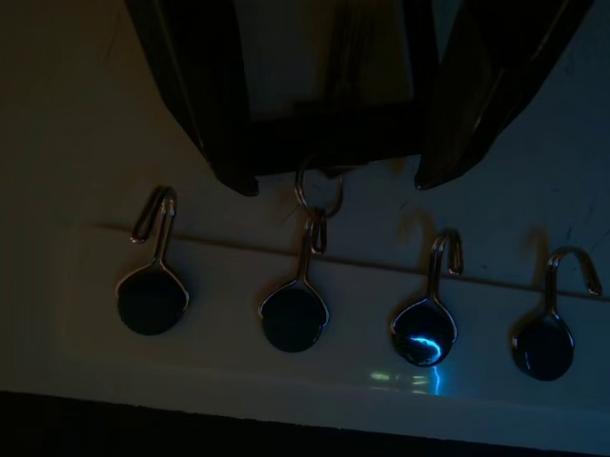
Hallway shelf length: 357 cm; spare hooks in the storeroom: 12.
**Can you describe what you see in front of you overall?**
In a dimly lit view, a pale strip carries a row of four metal wire hooks, each with a dark round piece at one end. A metal ring is looped on one of the hooks, close to my dark gripper jaws. A bright bluish reflection shines on another hook's round piece.

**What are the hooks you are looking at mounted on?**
They are mounted on a pale, glossy strip.

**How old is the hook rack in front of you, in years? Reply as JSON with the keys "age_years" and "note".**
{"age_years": null, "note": "The rack's age can't be told from the photo."}

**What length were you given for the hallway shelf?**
357 cm

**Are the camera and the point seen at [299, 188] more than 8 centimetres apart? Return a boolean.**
True

